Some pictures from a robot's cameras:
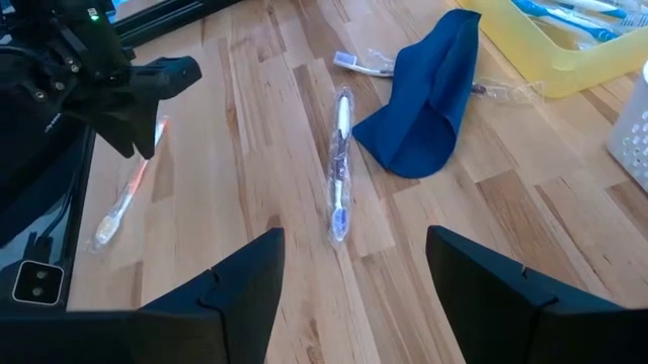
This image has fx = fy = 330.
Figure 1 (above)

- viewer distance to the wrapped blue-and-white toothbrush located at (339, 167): 34 cm
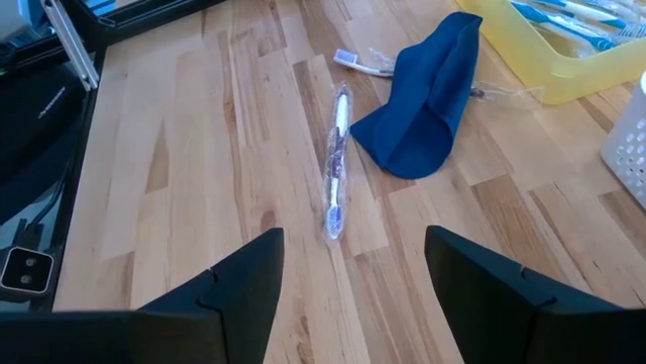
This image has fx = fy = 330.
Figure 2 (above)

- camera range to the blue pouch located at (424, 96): 33 cm
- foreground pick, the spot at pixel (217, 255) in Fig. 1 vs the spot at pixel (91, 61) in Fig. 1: the spot at pixel (91, 61) in Fig. 1
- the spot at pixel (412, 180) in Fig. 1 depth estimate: 32 cm
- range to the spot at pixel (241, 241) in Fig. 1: 34 cm
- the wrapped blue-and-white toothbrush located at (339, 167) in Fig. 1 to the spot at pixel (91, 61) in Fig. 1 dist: 24 cm
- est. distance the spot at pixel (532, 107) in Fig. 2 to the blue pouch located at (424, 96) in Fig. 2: 11 cm
